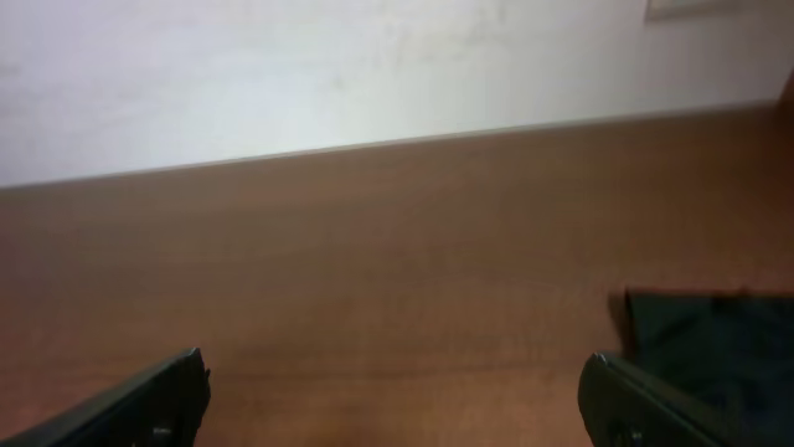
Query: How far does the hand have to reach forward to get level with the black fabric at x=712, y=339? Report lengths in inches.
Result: Approx. 5.4 inches
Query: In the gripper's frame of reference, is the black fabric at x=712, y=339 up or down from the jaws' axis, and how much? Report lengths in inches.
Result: Down: 4.3 inches
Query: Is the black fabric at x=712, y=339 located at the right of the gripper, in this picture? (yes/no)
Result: Yes
